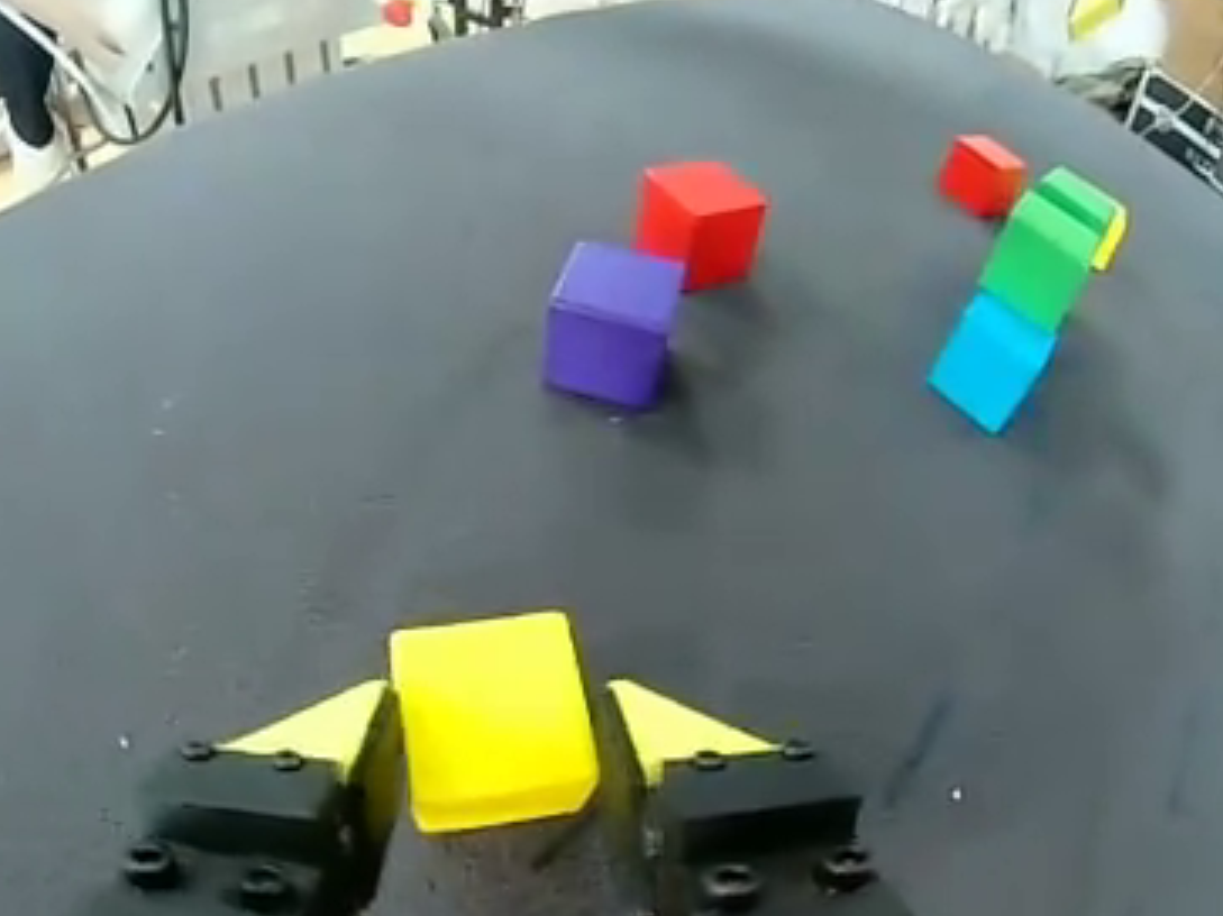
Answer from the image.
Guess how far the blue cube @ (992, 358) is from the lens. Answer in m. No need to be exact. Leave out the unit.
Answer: 0.18
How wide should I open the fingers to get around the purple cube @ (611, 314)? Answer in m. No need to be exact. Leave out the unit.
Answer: 0.03
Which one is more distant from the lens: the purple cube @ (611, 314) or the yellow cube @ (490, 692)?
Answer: purple cube
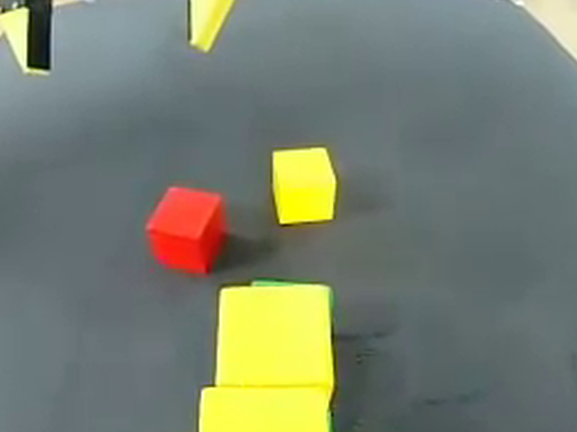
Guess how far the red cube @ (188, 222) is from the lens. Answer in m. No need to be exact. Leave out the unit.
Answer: 0.23
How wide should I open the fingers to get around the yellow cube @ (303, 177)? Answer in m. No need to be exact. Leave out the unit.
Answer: 0.03
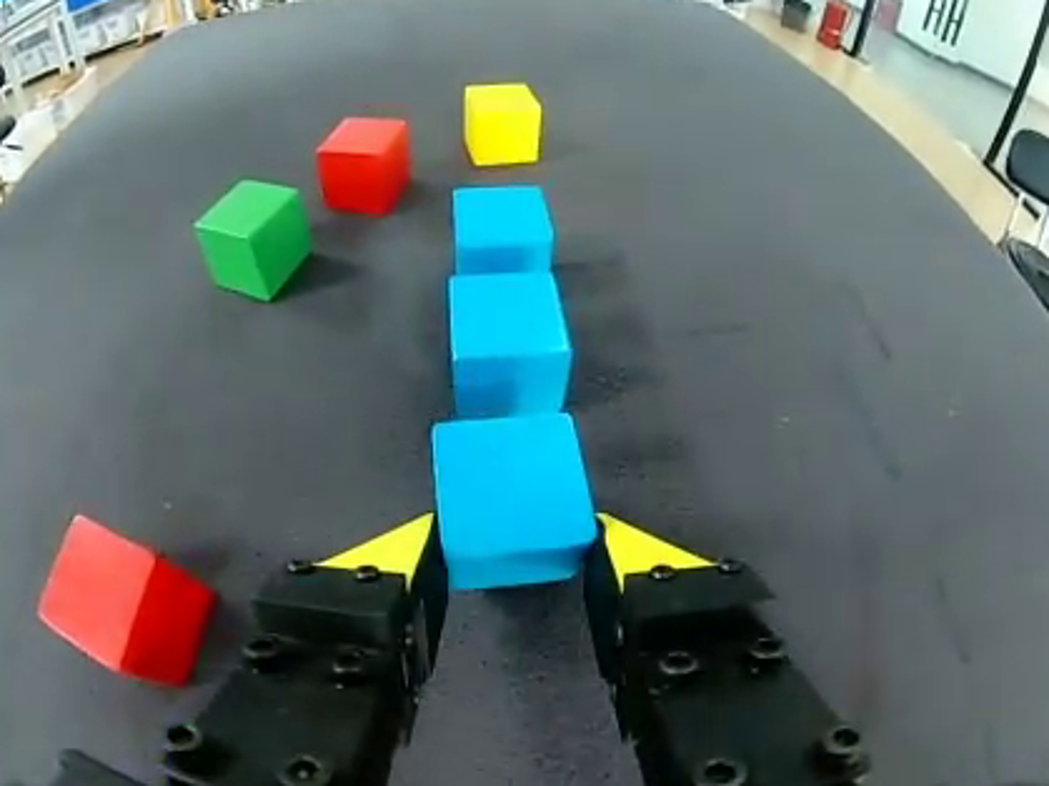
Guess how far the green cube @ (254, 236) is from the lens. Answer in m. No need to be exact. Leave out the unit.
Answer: 0.16
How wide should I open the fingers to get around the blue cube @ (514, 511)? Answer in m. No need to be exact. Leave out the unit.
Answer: 0.03
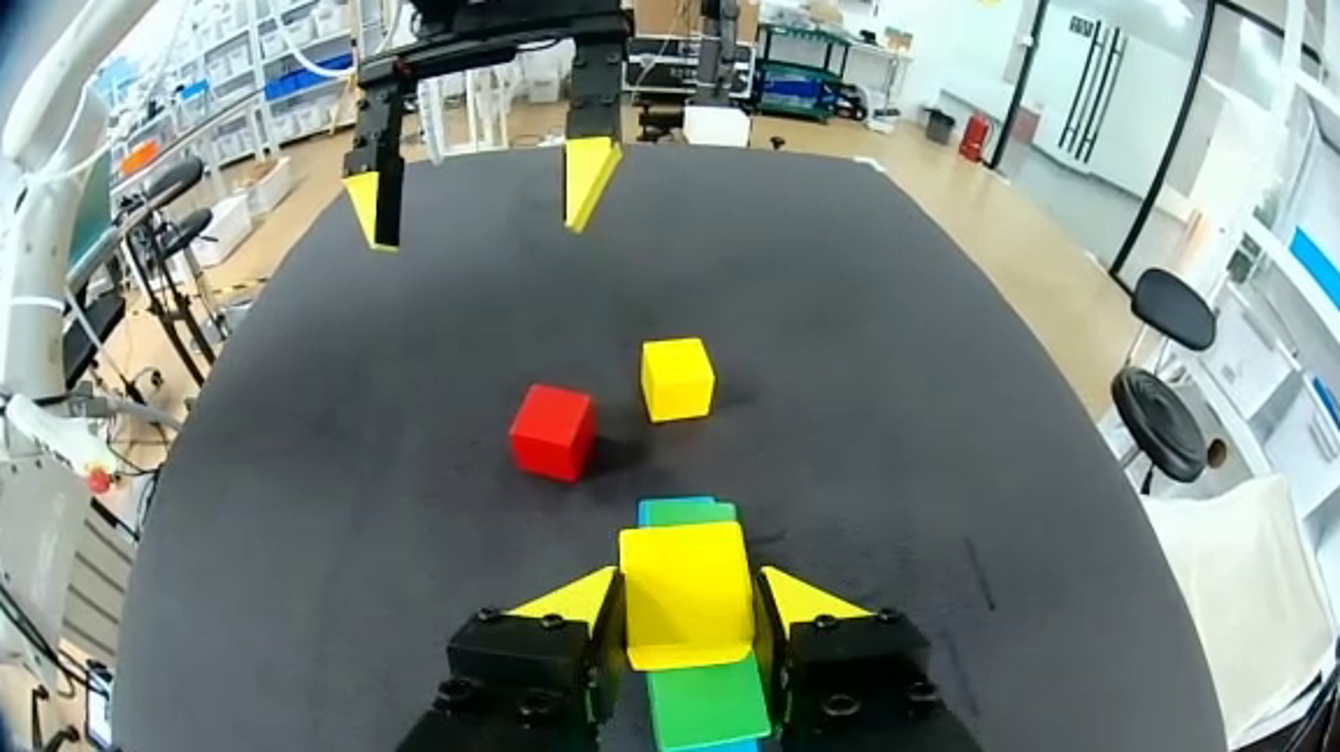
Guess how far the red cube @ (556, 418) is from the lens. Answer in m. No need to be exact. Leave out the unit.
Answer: 0.21
